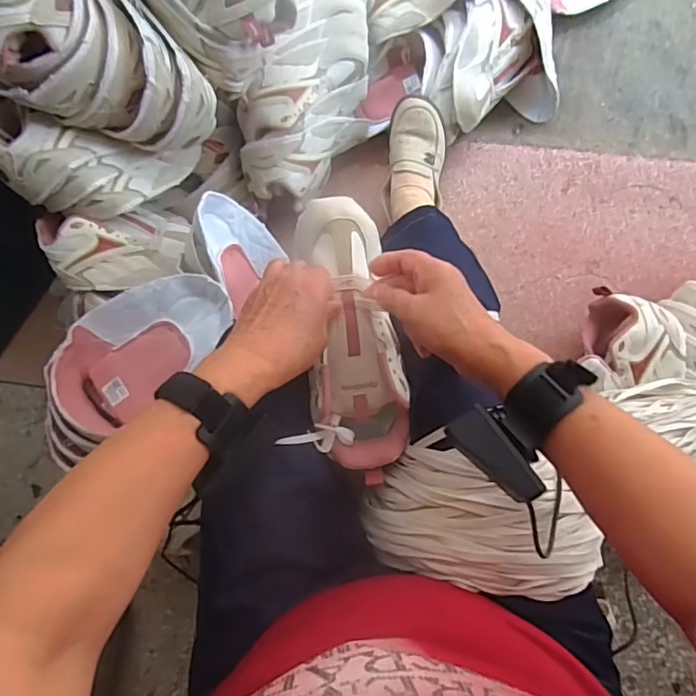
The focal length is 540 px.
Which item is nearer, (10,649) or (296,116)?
(10,649)

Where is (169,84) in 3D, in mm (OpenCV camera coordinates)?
(-206, -304, 628)

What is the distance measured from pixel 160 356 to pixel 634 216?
797 mm

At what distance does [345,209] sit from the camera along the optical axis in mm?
479

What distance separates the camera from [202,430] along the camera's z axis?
33.3 cm

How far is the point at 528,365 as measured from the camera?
0.351 m

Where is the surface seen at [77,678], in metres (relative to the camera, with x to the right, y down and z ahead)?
(-0.136, 0.166, 0.274)

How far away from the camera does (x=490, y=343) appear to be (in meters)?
0.361

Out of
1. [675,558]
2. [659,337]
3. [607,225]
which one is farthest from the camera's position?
[607,225]

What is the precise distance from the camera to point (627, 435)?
0.320 m

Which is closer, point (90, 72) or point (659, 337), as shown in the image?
point (90, 72)

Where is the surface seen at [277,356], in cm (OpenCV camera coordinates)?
(-4.7, 0.6, 36.7)

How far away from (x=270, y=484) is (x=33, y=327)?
67.9 centimetres

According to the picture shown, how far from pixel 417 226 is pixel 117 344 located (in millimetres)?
399

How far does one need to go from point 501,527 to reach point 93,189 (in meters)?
0.603

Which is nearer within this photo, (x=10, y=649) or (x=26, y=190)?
(x=10, y=649)

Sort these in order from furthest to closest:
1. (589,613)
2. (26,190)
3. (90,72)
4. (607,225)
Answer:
(607,225) → (26,190) → (90,72) → (589,613)

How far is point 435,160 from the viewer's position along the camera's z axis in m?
0.851

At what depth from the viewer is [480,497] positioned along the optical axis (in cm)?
43.4

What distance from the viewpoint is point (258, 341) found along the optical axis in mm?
371

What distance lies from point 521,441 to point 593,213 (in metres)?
0.708

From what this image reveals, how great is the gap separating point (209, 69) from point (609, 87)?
72.4 centimetres

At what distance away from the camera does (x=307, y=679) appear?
26.4 centimetres
